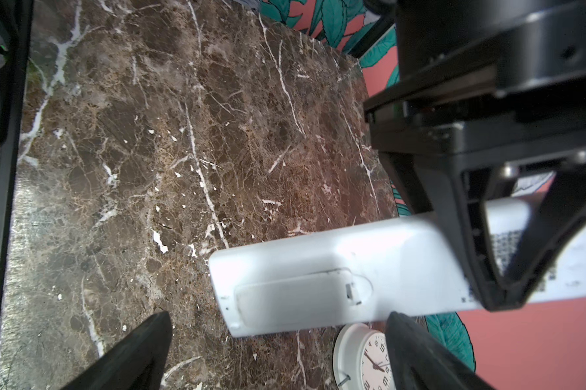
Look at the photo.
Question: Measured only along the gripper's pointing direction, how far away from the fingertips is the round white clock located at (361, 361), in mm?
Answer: 138 millimetres

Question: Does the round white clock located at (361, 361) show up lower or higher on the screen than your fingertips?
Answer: lower

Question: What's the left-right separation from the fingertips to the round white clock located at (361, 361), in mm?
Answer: right: 134 millimetres

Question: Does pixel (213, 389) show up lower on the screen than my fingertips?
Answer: yes

